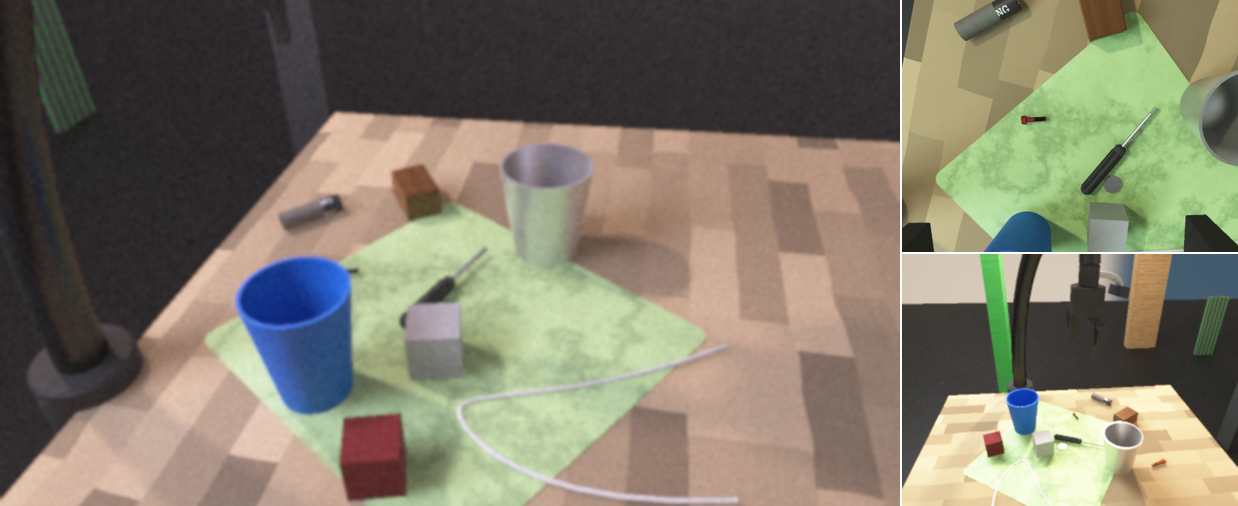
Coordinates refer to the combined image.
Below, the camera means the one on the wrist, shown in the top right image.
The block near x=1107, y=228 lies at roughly 13.7 inches from the camera.
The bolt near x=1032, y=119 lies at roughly 14.3 inches from the camera.
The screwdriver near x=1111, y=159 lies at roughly 14.2 inches from the camera.
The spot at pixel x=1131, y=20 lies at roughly 13.5 inches from the camera.
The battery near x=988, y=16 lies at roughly 13.0 inches from the camera.
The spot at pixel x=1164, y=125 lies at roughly 14.4 inches from the camera.
